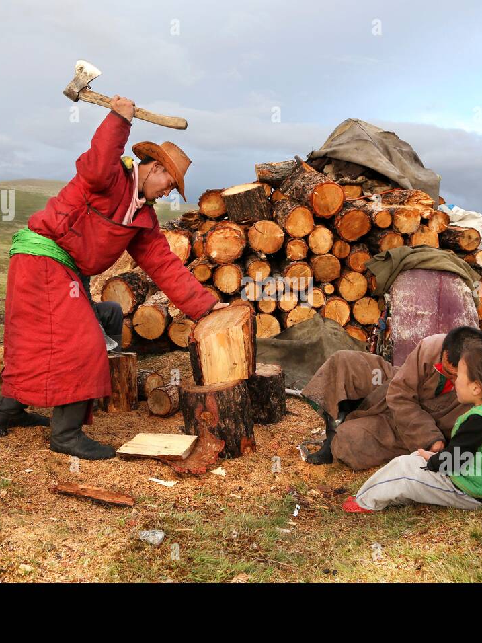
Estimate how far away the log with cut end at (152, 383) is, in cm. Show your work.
Edges: (145, 369), (145, 400)
Physical size ≈ 31.0 cm
Size in the image = 400 − 369 = 31 px
Focal length ≈ 540 px
Distance from the camera = focal length × physical size ÷ size in the image = 540 × 31.0 ÷ 31 = 540.0 cm
